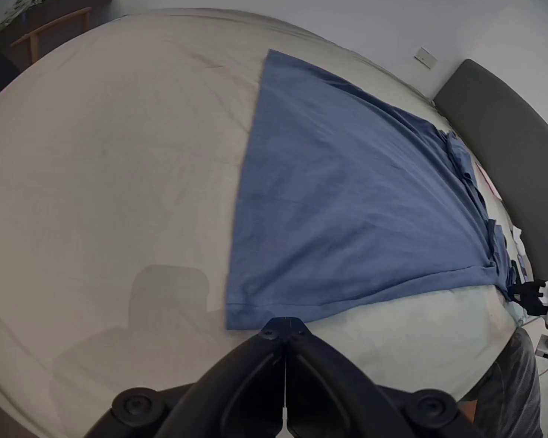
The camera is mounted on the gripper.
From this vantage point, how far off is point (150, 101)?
It's 206 millimeters away.
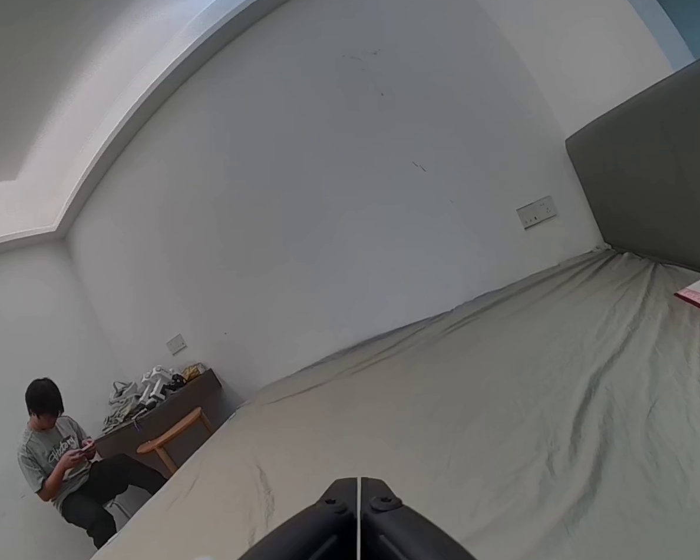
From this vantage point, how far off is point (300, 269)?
It's 1678 millimeters away.
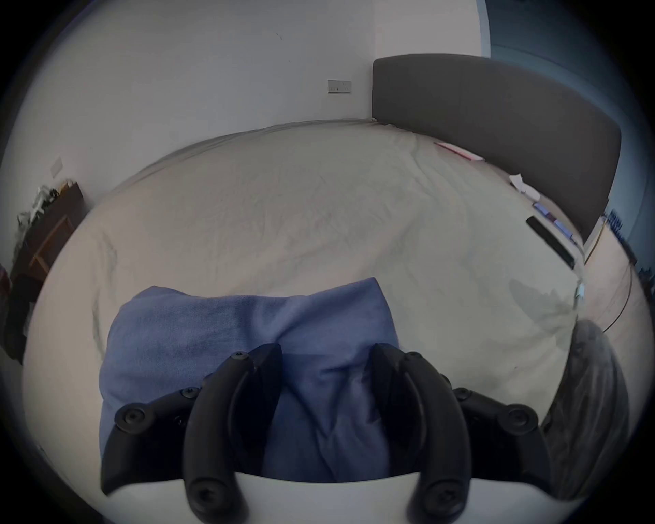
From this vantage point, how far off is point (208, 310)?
It's 142 millimeters away.
